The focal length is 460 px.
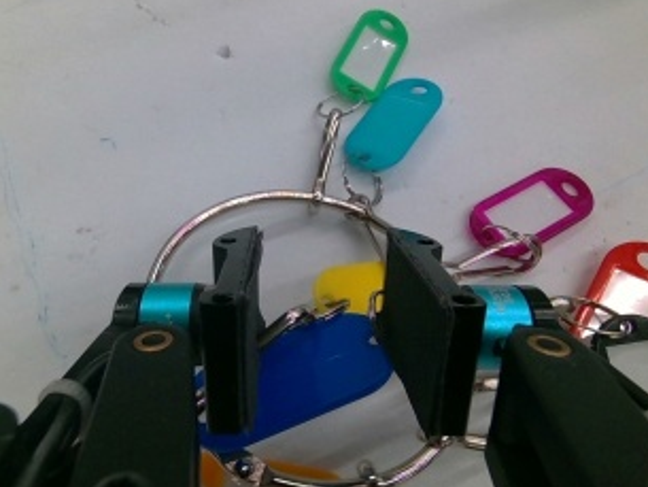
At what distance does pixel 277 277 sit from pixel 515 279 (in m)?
0.08

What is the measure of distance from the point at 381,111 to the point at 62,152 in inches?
4.49

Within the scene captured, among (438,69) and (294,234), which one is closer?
(294,234)

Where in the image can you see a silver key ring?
(253,207)

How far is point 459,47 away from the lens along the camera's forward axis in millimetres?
195

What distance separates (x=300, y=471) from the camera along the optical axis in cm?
11.9

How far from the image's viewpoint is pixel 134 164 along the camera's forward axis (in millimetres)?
155

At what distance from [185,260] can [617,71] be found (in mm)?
187

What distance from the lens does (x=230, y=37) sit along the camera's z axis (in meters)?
0.18

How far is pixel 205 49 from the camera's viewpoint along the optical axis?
0.590ft

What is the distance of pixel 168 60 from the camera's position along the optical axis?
176 millimetres

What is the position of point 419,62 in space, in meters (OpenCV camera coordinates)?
(0.038, -0.072, 0.189)

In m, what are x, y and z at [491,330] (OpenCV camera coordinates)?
(0.026, 0.013, 0.074)

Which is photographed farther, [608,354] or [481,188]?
[481,188]

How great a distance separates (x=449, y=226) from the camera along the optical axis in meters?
0.16

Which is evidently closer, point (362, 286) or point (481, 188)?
point (362, 286)

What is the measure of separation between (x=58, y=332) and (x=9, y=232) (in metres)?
0.04

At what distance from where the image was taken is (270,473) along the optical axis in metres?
0.10
